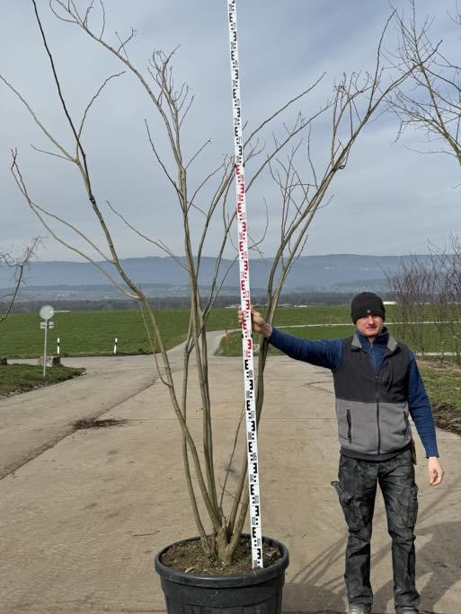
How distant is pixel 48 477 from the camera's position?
25.8ft

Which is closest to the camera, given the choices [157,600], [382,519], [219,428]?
[157,600]

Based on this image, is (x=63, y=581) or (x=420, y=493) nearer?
(x=63, y=581)

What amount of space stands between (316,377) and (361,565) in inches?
625

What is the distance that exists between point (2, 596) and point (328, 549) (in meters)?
2.26

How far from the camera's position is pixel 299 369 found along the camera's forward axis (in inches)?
898

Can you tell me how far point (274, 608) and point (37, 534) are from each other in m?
3.01

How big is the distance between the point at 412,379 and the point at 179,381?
1497 centimetres

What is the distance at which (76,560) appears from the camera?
5.09 meters

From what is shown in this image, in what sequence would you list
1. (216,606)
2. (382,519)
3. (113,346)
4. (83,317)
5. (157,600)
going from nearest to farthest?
(216,606) < (157,600) < (382,519) < (113,346) < (83,317)

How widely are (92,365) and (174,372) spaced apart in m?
7.27

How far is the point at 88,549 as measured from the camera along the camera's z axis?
17.5 ft

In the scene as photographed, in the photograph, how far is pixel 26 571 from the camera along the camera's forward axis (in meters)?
4.91

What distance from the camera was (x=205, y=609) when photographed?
10.5 feet

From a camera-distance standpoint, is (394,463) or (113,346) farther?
(113,346)

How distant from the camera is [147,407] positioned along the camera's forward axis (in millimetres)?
13561

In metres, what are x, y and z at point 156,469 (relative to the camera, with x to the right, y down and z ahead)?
(-0.85, 1.86, 8.16)

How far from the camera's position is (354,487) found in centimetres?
377

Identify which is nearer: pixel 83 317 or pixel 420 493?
pixel 420 493

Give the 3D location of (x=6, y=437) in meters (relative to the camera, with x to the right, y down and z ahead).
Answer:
(-3.37, 1.96, 10.64)

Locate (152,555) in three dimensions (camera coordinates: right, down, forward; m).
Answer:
(-0.56, 1.79, 5.15)

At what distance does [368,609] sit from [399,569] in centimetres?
30

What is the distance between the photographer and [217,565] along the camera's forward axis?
3.56 m
